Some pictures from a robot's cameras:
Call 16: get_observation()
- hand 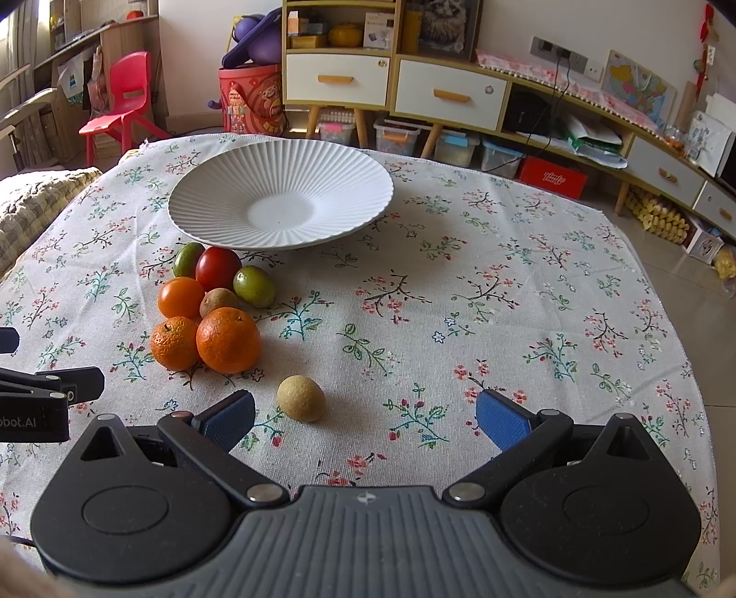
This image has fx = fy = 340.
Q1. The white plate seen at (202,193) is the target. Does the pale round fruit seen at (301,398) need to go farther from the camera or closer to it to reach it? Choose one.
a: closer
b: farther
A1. b

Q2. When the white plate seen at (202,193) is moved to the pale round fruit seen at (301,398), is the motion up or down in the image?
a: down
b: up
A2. a

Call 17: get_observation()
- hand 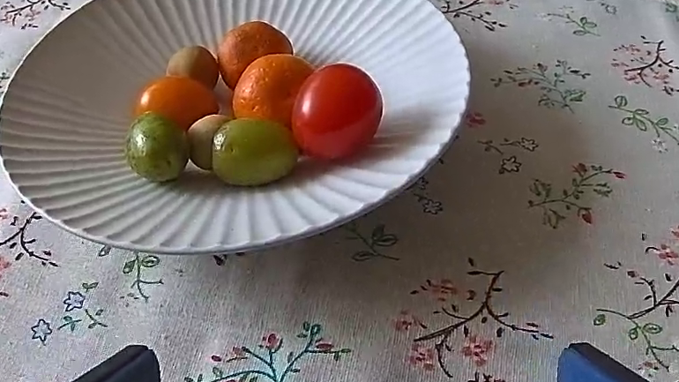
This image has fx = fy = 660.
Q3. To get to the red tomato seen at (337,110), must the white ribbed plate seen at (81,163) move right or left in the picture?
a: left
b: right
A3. b

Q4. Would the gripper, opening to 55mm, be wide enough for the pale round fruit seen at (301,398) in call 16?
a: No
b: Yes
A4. b

